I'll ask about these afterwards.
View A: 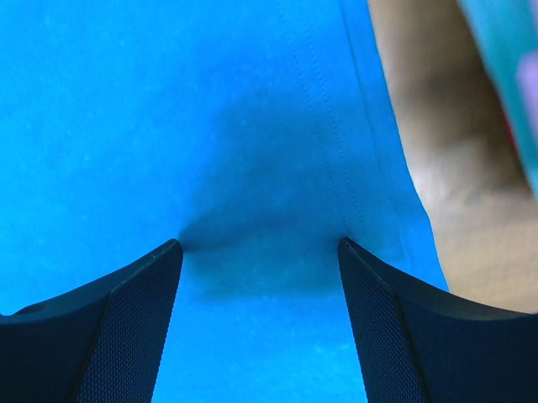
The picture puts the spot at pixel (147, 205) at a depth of 14.9 cm.
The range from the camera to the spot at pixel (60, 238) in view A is 15.7 cm.
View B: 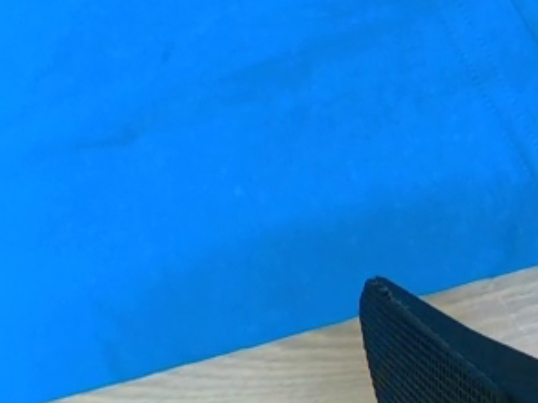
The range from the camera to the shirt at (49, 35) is 28.0 cm.
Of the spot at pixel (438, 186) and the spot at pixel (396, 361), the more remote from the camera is the spot at pixel (438, 186).
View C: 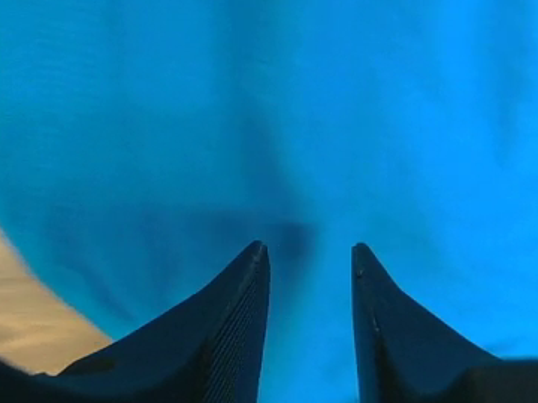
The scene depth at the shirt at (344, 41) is 15.0 cm.
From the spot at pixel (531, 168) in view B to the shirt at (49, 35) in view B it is 18.6 cm.
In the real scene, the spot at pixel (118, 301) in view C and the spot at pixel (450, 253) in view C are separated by 10.0 cm, point to point.
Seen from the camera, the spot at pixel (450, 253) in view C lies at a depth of 18.1 cm.
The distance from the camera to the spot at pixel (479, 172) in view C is 17.2 cm.
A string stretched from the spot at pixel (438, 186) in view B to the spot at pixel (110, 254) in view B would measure 12.7 cm.
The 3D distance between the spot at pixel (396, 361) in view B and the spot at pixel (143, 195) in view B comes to 16.8 cm.
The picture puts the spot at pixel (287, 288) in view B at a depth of 26.9 cm.
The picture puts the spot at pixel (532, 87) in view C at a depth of 16.5 cm.
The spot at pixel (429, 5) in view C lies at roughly 15.0 cm from the camera.
